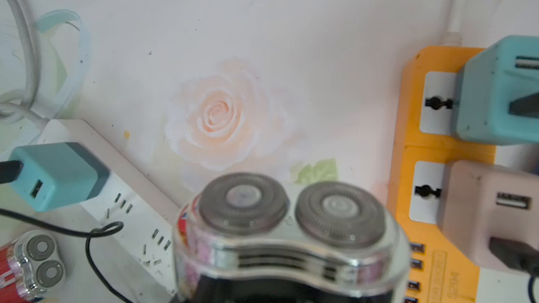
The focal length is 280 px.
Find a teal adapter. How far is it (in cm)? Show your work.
Location: (62, 177)
Opposite edges: (57, 143), (62, 206)
Apparent size = sqrt((62 - 57)**2 + (206 - 143)**2) = 63 px
True size ~ 4.4 cm
Depth = focal length * true size / apparent size = 280 * 4.4 / 63 = 19.6 cm
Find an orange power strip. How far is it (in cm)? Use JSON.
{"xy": [445, 276], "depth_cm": 16.6}
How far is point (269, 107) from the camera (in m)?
0.218
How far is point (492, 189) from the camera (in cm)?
11.9
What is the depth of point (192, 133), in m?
0.232
